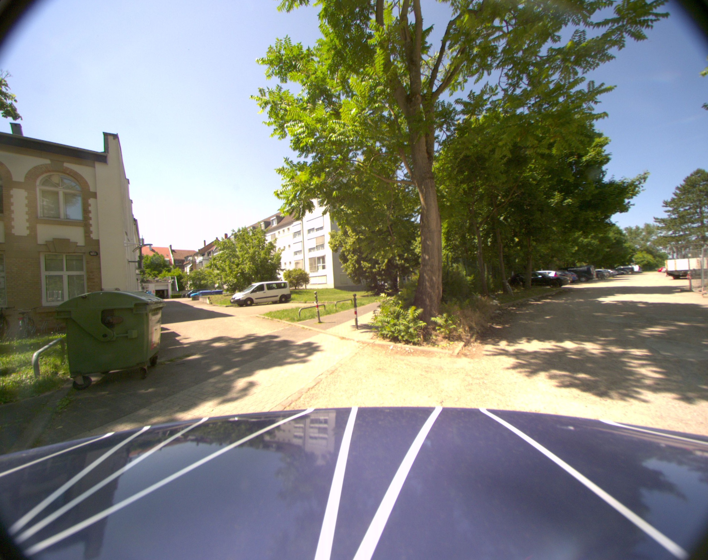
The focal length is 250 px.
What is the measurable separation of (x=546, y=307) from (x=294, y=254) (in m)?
39.5

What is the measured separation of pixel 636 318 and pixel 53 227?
21523 millimetres

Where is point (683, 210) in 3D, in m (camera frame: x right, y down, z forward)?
(57.99, -12.81, 43.97)

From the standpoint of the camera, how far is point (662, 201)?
46281 millimetres

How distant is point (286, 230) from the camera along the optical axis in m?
46.0

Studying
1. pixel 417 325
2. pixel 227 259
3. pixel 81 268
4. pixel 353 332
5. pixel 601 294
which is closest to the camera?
pixel 417 325

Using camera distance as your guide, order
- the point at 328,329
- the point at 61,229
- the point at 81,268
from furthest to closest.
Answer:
the point at 81,268 → the point at 61,229 → the point at 328,329

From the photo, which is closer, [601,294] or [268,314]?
[268,314]

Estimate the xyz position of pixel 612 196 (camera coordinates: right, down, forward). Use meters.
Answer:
(14.83, -4.95, 14.32)

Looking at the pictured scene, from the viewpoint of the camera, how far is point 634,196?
14831 millimetres

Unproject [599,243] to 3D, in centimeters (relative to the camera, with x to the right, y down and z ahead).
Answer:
(3972, -634, 4046)

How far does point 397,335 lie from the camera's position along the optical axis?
5319 millimetres

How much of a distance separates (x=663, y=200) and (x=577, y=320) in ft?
220

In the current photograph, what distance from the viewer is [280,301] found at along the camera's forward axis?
2146cm

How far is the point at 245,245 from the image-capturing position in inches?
1178

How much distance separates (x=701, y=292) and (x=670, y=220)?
166 ft

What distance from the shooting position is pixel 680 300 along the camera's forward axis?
1012 centimetres

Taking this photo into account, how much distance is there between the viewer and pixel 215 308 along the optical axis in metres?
20.6

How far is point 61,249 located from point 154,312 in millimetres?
10534

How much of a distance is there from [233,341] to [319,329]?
255 centimetres

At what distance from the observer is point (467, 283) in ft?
34.9

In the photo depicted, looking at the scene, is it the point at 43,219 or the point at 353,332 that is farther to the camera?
the point at 43,219
